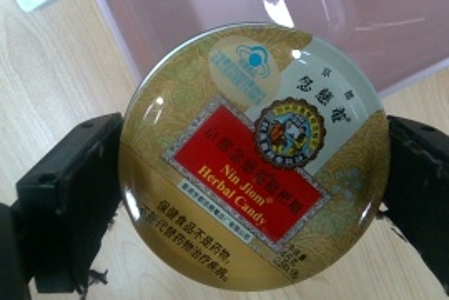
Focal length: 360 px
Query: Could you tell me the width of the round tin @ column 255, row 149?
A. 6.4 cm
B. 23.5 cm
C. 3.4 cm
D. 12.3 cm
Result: A
